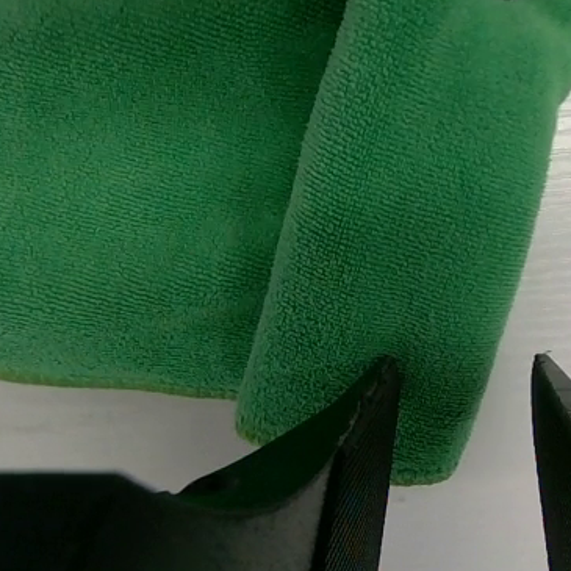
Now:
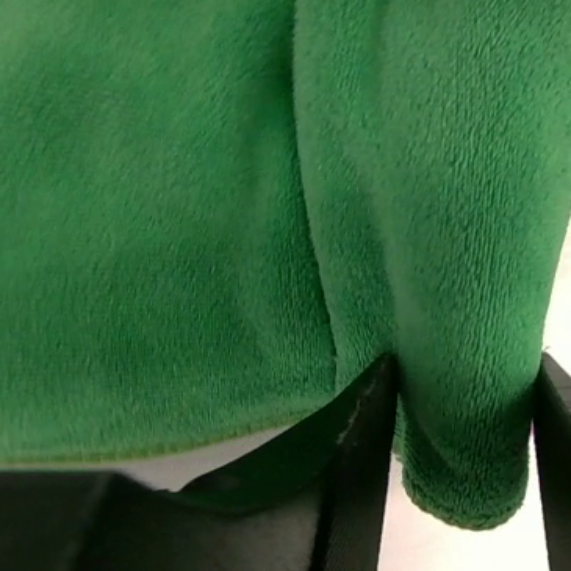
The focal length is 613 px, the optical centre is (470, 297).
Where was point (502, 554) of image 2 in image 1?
out of view
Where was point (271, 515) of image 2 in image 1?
on the gripper
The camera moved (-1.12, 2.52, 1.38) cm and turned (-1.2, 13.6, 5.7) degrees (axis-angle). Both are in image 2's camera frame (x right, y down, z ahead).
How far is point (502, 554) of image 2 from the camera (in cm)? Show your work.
In image 1: out of view, so can't triangulate
Estimated depth: about 21.6 cm
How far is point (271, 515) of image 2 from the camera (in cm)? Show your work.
In image 1: it moves with the camera, so can't triangulate
Estimated depth: about 5.9 cm
